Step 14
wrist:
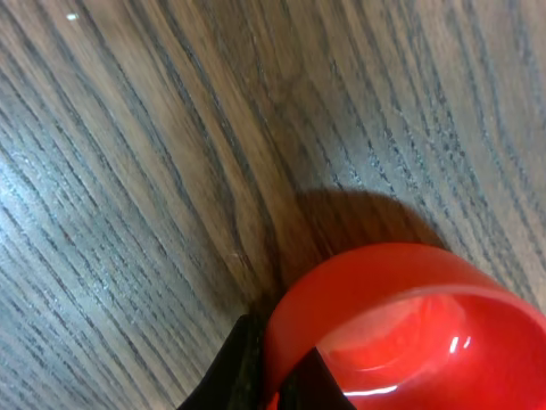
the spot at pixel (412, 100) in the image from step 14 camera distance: 83 mm
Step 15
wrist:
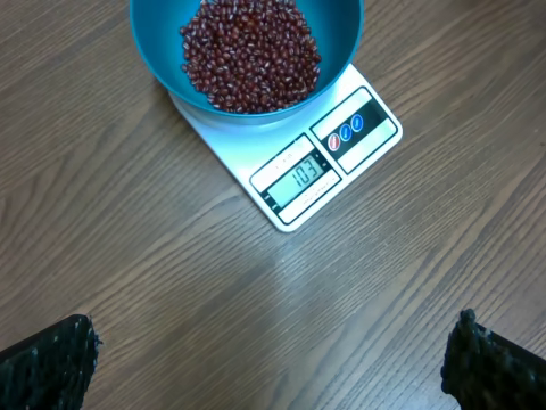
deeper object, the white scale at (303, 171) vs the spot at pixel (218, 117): the white scale at (303, 171)
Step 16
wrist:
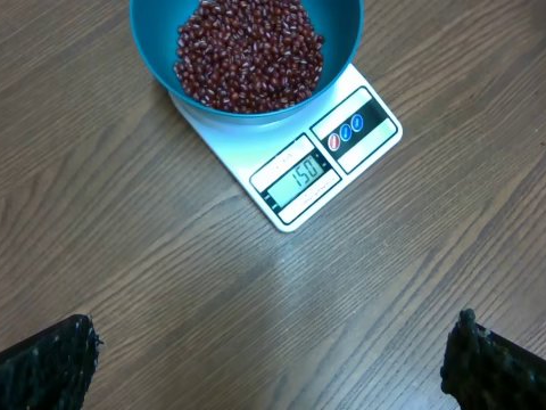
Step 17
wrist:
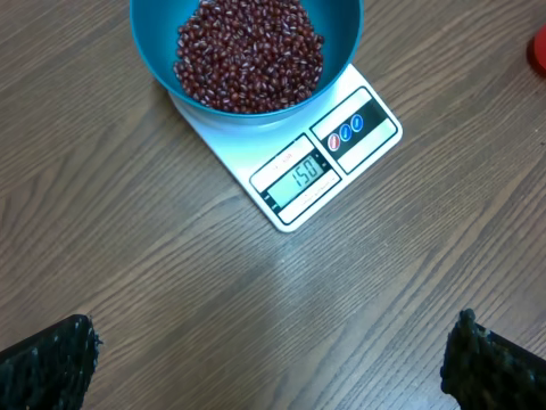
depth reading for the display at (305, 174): 336 mm
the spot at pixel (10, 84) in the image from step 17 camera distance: 359 mm
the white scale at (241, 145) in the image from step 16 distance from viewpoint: 332 mm
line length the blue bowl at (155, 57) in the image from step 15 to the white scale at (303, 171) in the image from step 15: 153 mm
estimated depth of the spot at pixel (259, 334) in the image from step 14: 93 mm
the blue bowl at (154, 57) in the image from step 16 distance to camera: 279 mm
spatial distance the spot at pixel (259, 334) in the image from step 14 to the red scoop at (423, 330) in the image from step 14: 46 mm
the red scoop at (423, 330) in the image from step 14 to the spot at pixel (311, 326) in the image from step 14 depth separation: 25 mm
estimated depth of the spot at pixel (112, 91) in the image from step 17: 361 mm
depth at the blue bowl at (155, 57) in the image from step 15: 280 mm
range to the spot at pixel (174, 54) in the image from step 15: 312 mm
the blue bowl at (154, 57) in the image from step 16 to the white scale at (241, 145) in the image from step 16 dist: 100 mm
